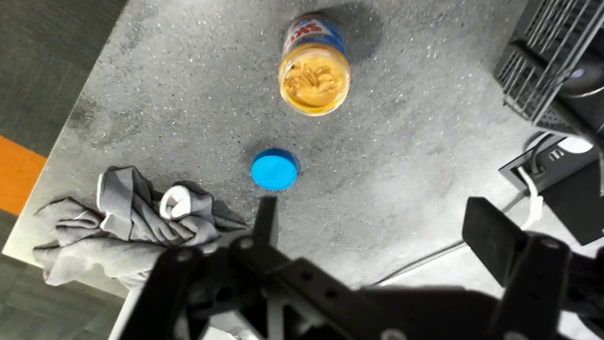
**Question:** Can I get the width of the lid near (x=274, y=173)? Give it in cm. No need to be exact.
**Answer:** 8 cm

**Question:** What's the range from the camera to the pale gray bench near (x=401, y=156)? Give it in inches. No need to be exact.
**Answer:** 22 in

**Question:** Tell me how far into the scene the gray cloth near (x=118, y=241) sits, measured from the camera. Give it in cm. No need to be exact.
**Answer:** 58 cm

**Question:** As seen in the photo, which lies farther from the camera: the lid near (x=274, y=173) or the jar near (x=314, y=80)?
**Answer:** the lid

